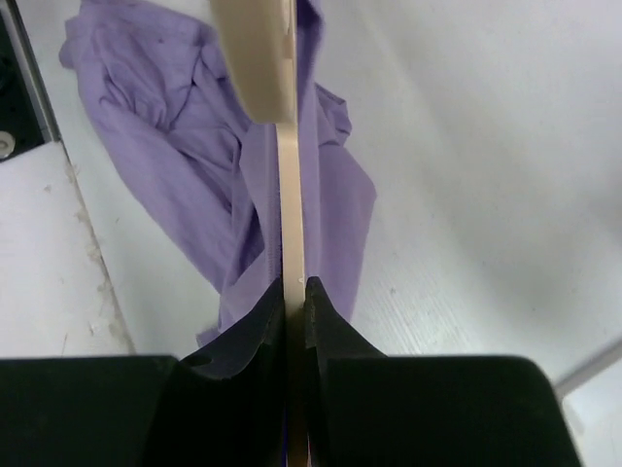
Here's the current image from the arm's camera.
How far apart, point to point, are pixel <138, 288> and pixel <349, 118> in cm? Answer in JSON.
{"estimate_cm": 26.7}

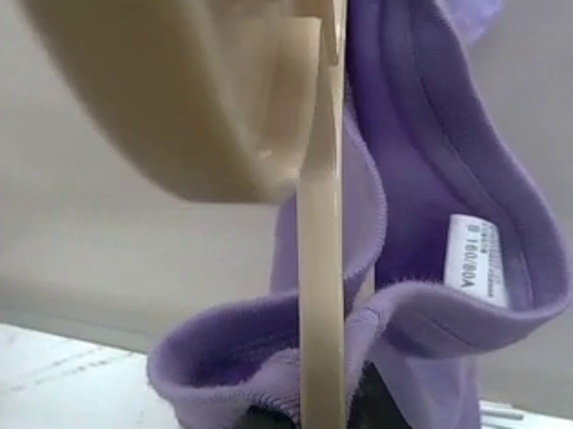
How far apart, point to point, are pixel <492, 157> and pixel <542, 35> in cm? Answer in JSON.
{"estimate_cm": 21.5}

